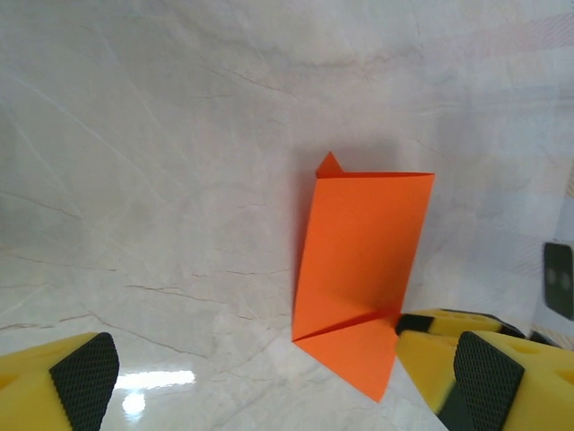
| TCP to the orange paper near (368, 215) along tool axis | 0.11 m |
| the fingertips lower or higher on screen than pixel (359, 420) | higher |
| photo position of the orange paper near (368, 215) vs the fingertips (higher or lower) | higher |
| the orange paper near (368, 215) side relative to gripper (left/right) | right |
